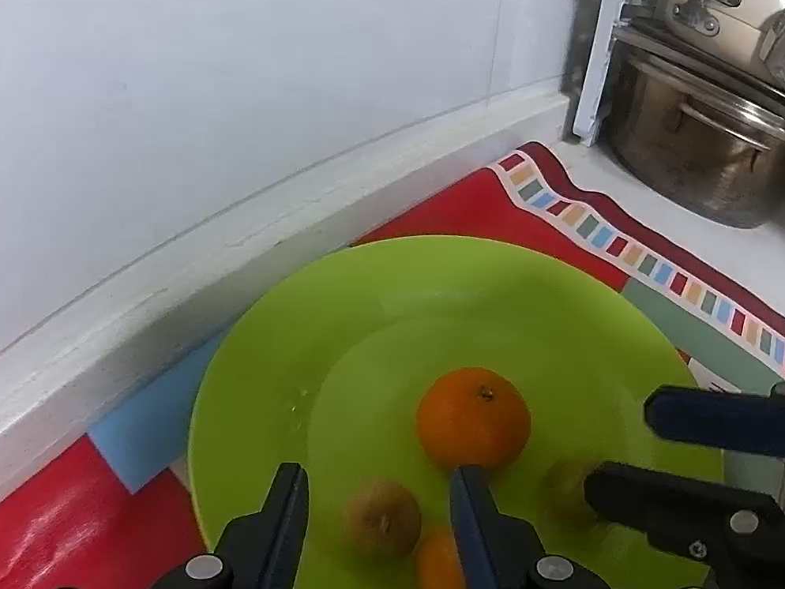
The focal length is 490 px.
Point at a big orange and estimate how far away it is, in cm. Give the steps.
Position in the image: (470, 418)
Edge pixels: (415, 420), (530, 417)
Apparent span = sqrt((530 - 415)^2 + (420 - 417)^2) = 115 px
Real span ≈ 4.1 cm
Distance = focal length * real span / apparent span = 490 * 4.1 / 115 = 17.5 cm
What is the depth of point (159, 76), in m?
0.13
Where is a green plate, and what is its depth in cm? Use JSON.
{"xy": [321, 376], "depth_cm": 20.2}
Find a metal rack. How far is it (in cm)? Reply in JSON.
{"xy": [628, 20], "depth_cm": 29.5}
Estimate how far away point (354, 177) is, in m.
0.24
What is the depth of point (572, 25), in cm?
32.5
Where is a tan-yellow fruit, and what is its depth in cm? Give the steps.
Position in the image: (382, 515)
Edge pixels: (344, 519), (421, 519)
Apparent span = 421 - 344 = 77 px
Real span ≈ 2.5 cm
Distance = focal length * real span / apparent span = 490 * 2.5 / 77 = 15.9 cm
